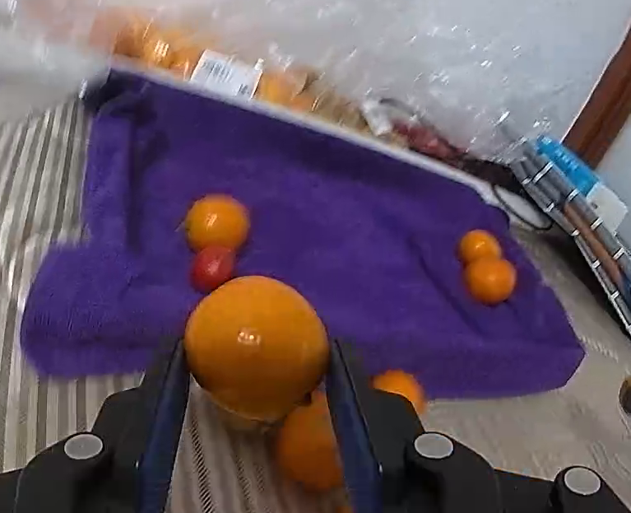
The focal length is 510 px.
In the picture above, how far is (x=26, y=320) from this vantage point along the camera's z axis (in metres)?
0.168

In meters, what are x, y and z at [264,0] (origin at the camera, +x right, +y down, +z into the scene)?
(-0.046, -0.255, 0.458)

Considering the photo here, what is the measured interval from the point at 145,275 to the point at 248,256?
99mm

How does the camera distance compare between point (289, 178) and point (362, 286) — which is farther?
point (289, 178)

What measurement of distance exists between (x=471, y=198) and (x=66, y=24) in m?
0.372

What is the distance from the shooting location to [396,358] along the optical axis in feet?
0.806

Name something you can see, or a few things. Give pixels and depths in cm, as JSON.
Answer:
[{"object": "towel", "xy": [306, 227], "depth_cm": 33.6}, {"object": "small red fruit", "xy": [213, 266], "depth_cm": 24.2}, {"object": "large orange", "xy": [257, 347], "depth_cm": 10.4}]

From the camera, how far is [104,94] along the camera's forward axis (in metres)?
0.282

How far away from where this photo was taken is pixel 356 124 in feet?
1.534

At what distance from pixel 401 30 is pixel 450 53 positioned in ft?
0.211

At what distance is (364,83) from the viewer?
1.630 feet

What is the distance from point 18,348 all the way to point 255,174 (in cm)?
21.8

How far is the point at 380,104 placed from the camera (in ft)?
1.674

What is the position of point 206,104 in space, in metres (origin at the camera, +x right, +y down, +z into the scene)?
(-0.077, -0.108, 0.343)

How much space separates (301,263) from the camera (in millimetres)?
306

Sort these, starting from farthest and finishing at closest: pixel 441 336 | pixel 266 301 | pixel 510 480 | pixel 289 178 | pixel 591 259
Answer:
pixel 591 259 → pixel 289 178 → pixel 441 336 → pixel 266 301 → pixel 510 480

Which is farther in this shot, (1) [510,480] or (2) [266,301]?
(2) [266,301]

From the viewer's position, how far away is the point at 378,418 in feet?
0.289
